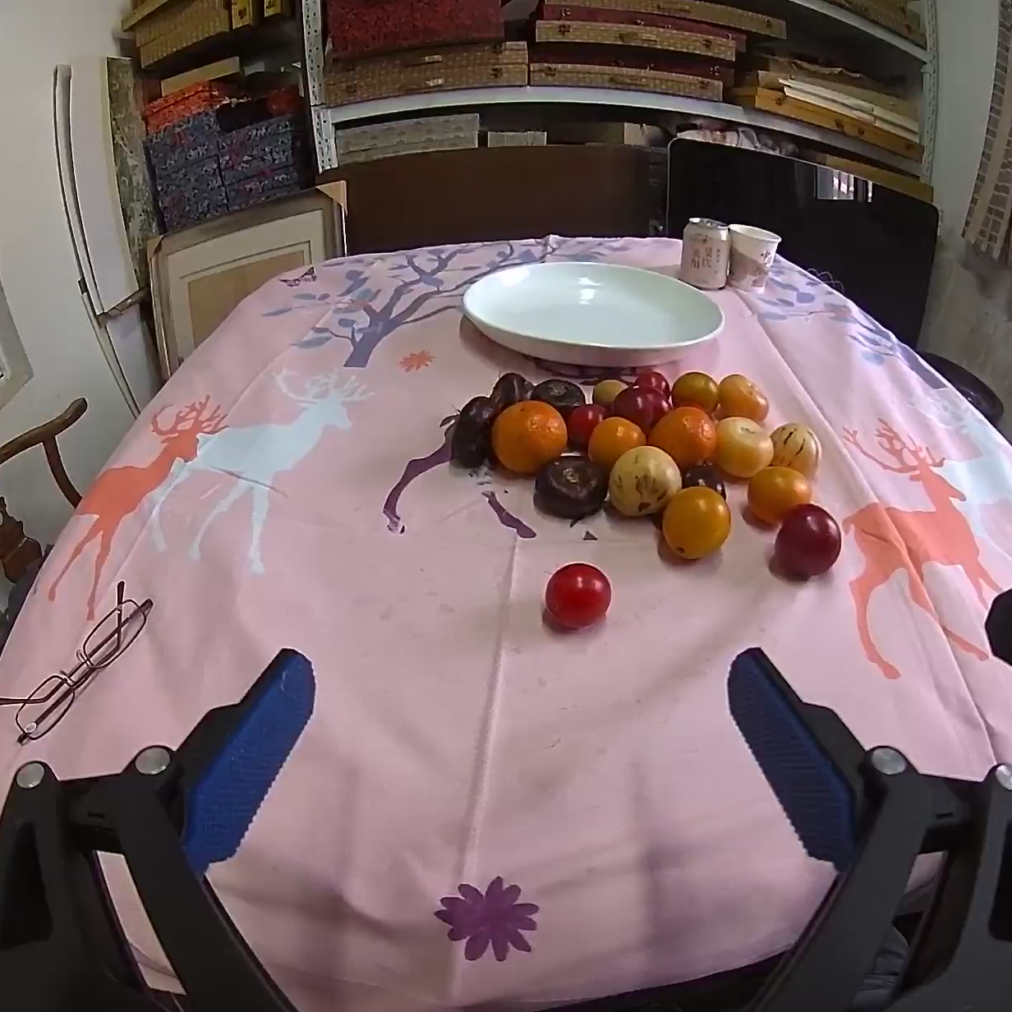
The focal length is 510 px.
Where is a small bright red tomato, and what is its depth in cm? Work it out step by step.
Pixel: (579, 590)
Opposite edges: (545, 595), (610, 595)
Span in pixels = 610 - 545 = 65 px
Actual span: about 3.0 cm
Depth = focal length * actual span / span in pixels = 510 * 3.0 / 65 = 23.5 cm
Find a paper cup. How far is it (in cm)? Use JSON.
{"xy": [753, 245], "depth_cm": 53.6}
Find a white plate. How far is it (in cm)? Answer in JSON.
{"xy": [557, 312], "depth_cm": 50.1}
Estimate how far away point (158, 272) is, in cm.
108.6
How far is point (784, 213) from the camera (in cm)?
107.3
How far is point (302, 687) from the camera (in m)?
0.105
